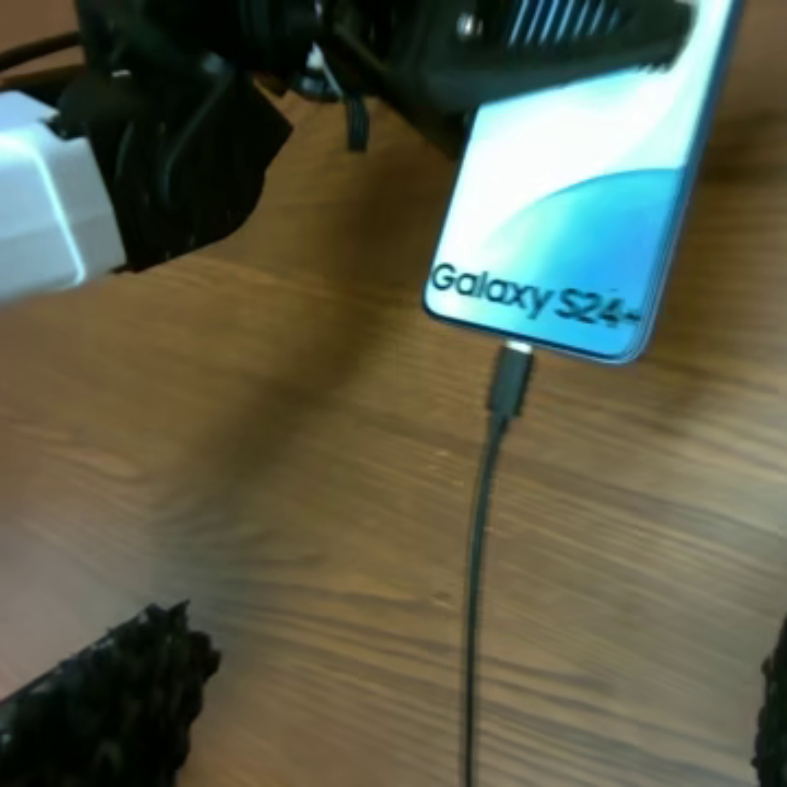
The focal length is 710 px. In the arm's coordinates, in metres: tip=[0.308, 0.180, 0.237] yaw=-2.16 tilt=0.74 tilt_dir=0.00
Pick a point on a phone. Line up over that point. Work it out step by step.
Phone: pixel (578, 167)
Spot straight below the gripper: (746, 553)
Error right in the image ≈ -0.022 m
Error up in the image ≈ 0.120 m
Image right, in the arm's axes = (cos(yaw), sin(yaw)) = (cos(-2.16), sin(-2.16)) = (-0.556, -0.831)
Image up, in the arm's axes = (-sin(yaw), cos(yaw)) = (0.831, -0.556)
Move = error right · image right + error up · image up = -0.022 · (-0.556, -0.831) + 0.120 · (0.831, -0.556) = (0.112, -0.048) m
New position = tip + move = (0.308, 0.180) + (0.112, -0.048) = (0.420, 0.132) m
Distance to move = √(0.112² + (-0.048)²) = 0.122 m
Already lined up (within 0.02 m)? 0.122 ≥ 0.02, so no
